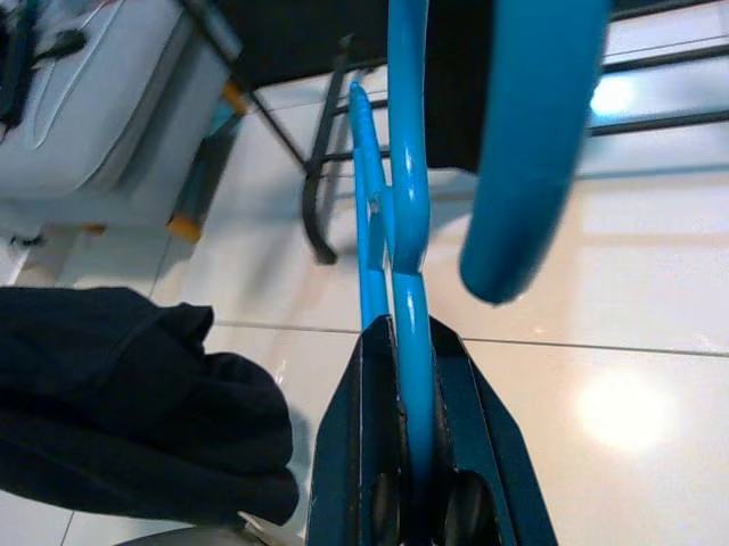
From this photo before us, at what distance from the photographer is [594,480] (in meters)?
0.597

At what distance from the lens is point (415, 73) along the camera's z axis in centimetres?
8.9

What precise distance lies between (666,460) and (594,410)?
96 mm

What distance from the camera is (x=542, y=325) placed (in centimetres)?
71.0

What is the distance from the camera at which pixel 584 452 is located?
2.019 feet

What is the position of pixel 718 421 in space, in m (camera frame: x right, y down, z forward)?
(0.451, 0.197, 0.578)

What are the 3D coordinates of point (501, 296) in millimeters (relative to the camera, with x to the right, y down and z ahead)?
(21, 5, 69)

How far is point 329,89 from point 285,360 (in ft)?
1.754

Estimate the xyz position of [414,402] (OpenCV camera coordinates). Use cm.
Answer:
(0.9, 2.2, 7.4)

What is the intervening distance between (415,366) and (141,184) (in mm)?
946

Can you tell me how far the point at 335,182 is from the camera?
3.303ft

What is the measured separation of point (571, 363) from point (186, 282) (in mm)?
807

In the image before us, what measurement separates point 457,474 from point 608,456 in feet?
2.168

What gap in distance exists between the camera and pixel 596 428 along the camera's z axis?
623 millimetres

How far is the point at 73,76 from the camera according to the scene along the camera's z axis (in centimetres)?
85.0

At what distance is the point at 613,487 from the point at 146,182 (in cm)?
92.3

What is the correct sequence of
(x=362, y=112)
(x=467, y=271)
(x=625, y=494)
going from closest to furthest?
(x=467, y=271) < (x=362, y=112) < (x=625, y=494)

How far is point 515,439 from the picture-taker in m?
0.071

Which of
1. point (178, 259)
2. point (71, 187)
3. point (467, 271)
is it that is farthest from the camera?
point (178, 259)

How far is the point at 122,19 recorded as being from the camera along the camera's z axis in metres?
0.874

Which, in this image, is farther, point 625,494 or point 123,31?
point 123,31

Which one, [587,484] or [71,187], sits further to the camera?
[71,187]

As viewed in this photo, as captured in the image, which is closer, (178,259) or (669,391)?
(669,391)
